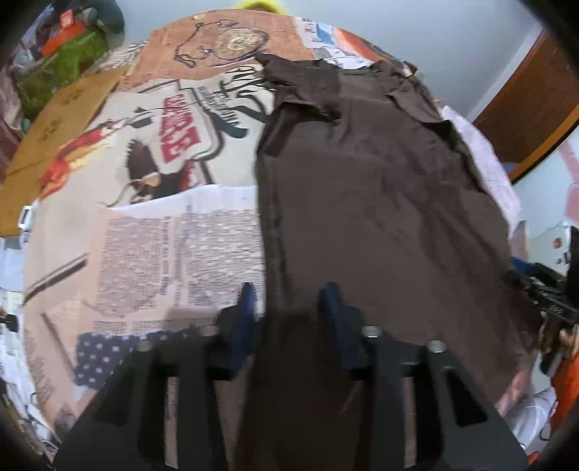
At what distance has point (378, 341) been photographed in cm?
7.0

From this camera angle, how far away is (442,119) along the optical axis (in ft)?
0.87

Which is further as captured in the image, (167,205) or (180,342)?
(167,205)

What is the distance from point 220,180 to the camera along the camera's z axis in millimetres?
168

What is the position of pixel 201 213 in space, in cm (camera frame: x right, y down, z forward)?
(-6.6, -1.5, 15.5)

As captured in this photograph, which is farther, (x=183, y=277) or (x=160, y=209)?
(x=160, y=209)

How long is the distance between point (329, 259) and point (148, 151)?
195mm

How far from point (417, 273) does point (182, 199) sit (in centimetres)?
19.0

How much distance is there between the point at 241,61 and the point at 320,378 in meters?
0.53

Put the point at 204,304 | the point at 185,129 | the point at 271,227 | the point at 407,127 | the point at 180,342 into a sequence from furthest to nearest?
the point at 407,127
the point at 185,129
the point at 271,227
the point at 204,304
the point at 180,342

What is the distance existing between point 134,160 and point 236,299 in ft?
0.57

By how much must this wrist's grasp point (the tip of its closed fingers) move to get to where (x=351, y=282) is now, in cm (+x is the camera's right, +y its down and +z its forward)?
(4.0, -0.4, 0.5)

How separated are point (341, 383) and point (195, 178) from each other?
7.05 inches

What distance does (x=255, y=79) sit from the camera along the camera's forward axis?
0.28 meters

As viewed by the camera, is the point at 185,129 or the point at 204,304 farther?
the point at 185,129

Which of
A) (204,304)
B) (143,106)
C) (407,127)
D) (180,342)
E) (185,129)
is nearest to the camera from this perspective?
(180,342)

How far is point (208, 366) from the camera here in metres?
0.06

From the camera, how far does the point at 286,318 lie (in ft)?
0.39

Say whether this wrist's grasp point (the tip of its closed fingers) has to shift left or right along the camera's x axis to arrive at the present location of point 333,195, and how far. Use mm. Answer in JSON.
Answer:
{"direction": "right", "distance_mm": 33}

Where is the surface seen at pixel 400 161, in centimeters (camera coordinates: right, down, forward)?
(10.5, -6.8, 18.4)

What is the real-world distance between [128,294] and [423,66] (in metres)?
2.00

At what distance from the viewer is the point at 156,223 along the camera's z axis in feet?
0.50

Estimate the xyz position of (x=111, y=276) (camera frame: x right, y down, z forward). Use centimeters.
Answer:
(-14.0, 3.3, 13.0)

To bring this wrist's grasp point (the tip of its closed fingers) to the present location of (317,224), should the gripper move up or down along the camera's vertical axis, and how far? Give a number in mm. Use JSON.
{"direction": "up", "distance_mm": 41}

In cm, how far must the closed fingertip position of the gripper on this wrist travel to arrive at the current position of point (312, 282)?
1.5

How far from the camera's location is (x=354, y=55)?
34.4cm

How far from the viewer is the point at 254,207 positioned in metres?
0.16
